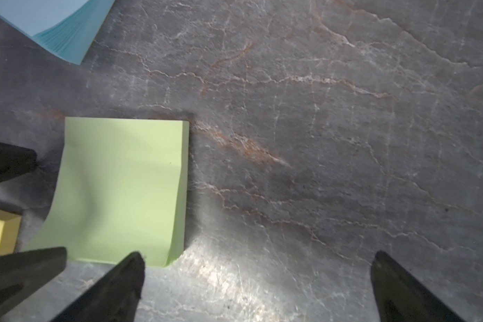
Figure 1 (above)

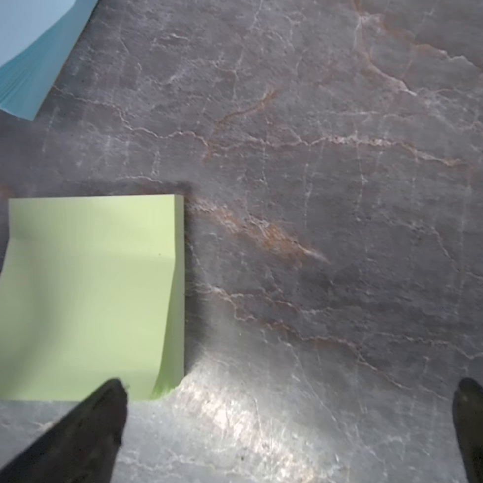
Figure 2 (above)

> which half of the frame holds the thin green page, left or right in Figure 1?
Left.
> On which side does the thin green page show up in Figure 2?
Left.
